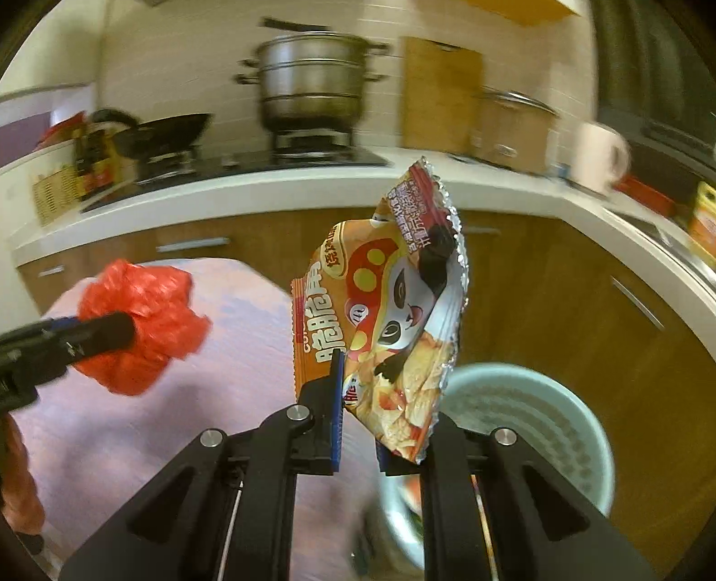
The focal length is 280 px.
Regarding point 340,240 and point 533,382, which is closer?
point 340,240

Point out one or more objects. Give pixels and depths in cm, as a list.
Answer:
- panda (386, 314): 10.0 cm
- pale green waste basket (563, 428): 26.0 cm

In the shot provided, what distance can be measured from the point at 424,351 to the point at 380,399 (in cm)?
1.9

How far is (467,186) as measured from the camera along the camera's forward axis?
0.439 m

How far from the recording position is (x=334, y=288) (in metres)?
0.123

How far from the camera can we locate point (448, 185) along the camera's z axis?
17.09 inches

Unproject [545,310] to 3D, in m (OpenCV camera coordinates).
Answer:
(0.463, 0.048, 0.580)

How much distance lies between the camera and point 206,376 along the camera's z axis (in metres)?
0.226

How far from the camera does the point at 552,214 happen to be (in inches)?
19.17

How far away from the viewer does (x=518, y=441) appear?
0.062 m

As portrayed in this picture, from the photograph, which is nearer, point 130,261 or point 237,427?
point 237,427

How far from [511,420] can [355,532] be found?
293 mm

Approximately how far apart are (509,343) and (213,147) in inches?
46.14

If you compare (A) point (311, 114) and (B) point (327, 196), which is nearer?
(B) point (327, 196)

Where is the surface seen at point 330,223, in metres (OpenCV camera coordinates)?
(-0.046, -0.112, 0.458)

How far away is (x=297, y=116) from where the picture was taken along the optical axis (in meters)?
0.528

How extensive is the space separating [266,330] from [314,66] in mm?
552

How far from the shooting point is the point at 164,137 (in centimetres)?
47.0
